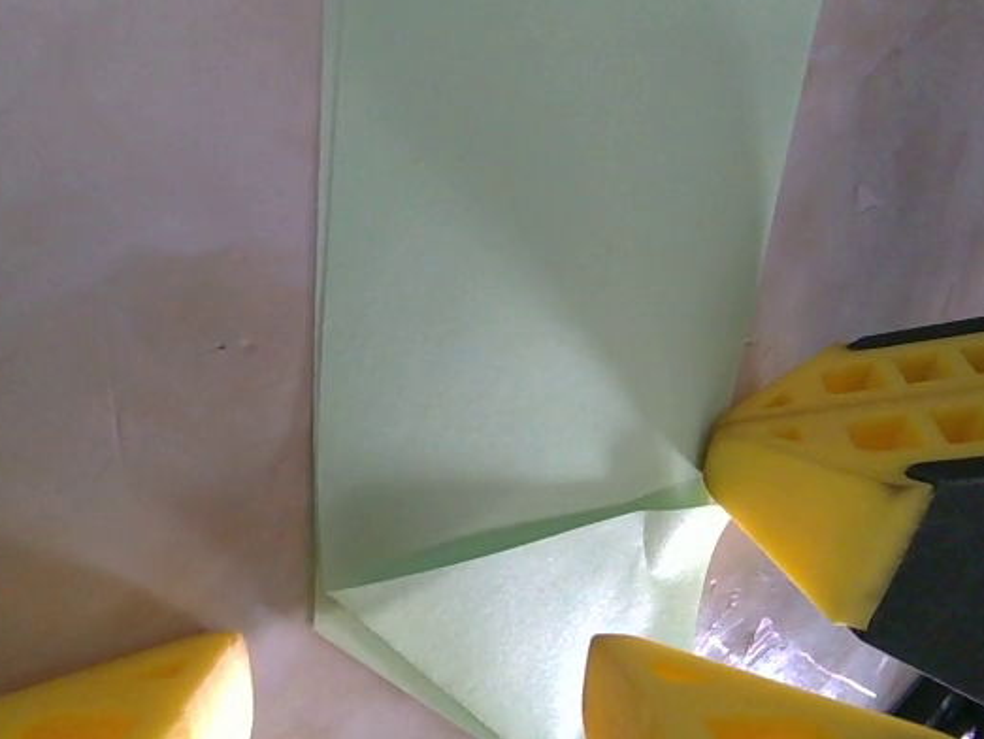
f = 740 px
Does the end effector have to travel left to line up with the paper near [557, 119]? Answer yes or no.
No
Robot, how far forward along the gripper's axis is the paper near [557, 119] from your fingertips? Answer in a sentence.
Projected onto the approach axis, the distance from the fingertips to the paper near [557, 119] comes to 3.9 cm.
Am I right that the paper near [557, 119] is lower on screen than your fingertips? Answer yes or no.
No.
